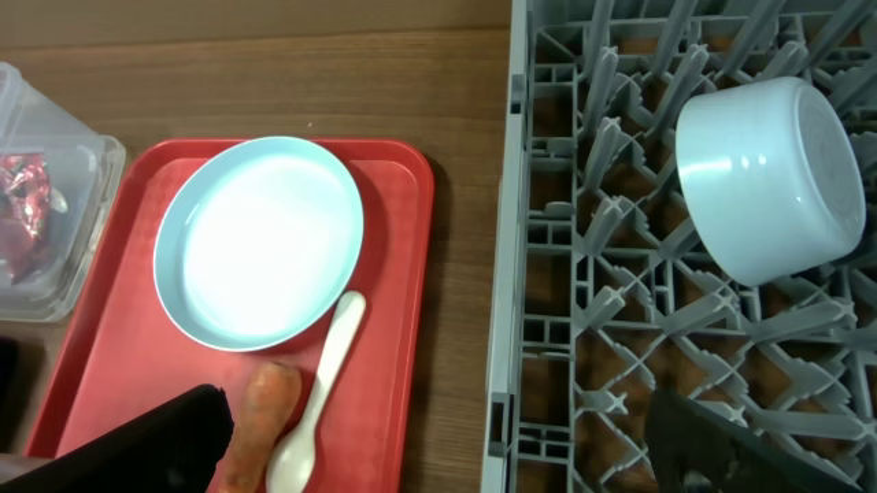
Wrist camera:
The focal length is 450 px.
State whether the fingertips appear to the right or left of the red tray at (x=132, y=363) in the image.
right
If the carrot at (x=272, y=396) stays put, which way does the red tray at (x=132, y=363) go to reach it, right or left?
right
